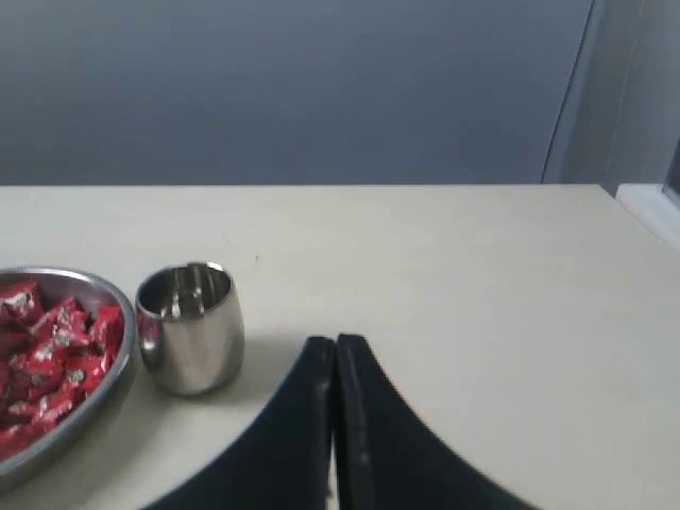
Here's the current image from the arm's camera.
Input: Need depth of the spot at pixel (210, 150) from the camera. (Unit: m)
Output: 0.941 metres
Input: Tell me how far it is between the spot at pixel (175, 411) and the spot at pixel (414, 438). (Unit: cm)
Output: 33.9 centimetres
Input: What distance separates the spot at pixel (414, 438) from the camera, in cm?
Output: 7.6 centimetres
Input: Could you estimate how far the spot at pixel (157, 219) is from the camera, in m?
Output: 0.622 metres
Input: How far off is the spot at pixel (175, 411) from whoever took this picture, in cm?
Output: 37.5 centimetres
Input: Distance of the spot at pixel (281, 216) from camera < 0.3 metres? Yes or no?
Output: No
